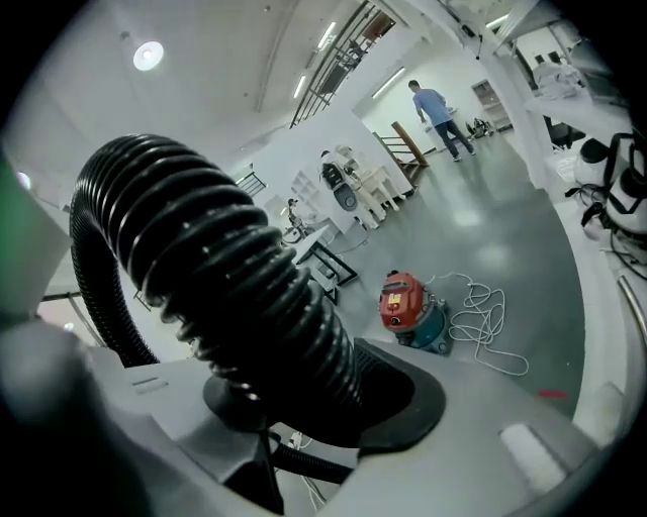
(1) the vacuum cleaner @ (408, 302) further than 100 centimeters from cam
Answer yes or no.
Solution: No.
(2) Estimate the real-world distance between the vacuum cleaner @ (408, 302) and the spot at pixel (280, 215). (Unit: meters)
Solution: ~5.671 meters.
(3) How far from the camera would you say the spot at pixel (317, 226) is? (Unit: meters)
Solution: ~4.159 meters.
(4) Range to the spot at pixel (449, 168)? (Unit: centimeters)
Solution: ~205.4 centimeters.
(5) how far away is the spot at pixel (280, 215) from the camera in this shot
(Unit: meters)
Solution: ~5.563 meters.
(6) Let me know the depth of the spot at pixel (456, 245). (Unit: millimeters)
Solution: ~1083 millimeters.
